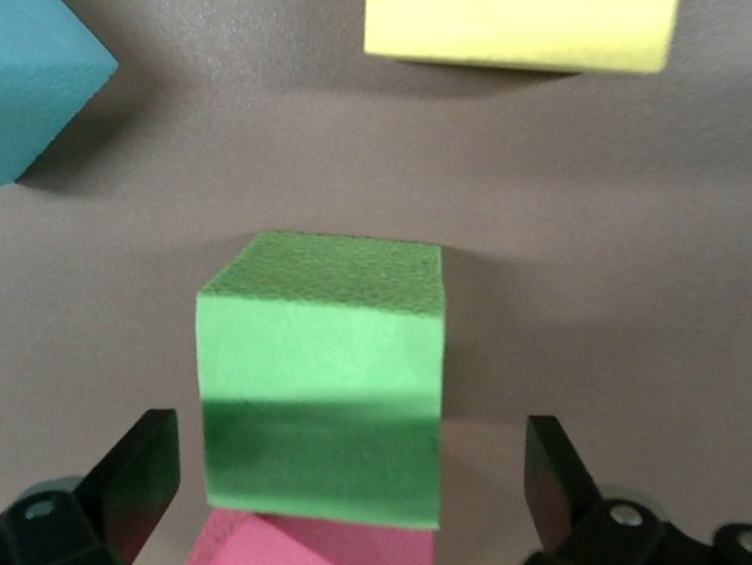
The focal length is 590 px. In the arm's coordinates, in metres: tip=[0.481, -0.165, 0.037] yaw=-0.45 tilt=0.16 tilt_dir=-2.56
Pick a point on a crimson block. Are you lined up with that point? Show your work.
Crimson block: at (309, 553)
Where the gripper would land: (352, 444)
Error right in the image ~ -0.011 m
Error up in the image ~ -0.024 m
Image right, in the arm's axes = (cos(yaw), sin(yaw)) = (cos(-0.45), sin(-0.45)) = (0.900, -0.435)
Image up, in the arm's axes = (-sin(yaw), cos(yaw)) = (0.435, 0.900)
Move = error right * image right + error up * image up = -0.011 * (0.900, -0.435) + (-0.024) * (0.435, 0.900) = (-0.020, -0.017) m
Goal = tip + move = (0.481, -0.165) + (-0.020, -0.017) = (0.461, -0.182) m
Distance to move = sqrt((-0.020)**2 + (-0.017)**2) = 0.026 m
Lined up (within 0.02 m)? 0.026 >= 0.02, so no
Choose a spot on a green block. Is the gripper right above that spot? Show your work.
Green block: at (321, 367)
Where the gripper would land: (352, 444)
Error right in the image ~ -0.004 m
Error up in the image ~ 0.033 m
Image right, in the arm's axes = (cos(yaw), sin(yaw)) = (cos(-0.45), sin(-0.45)) = (0.900, -0.435)
Image up, in the arm's axes = (-sin(yaw), cos(yaw)) = (0.435, 0.900)
Move = error right * image right + error up * image up = -0.004 * (0.900, -0.435) + 0.033 * (0.435, 0.900) = (0.011, 0.031) m
Goal = tip + move = (0.481, -0.165) + (0.011, 0.031) = (0.492, -0.134) m
Distance to move = sqrt(0.011**2 + 0.031**2) = 0.033 m
Lined up (within 0.02 m)? 0.033 >= 0.02, so no
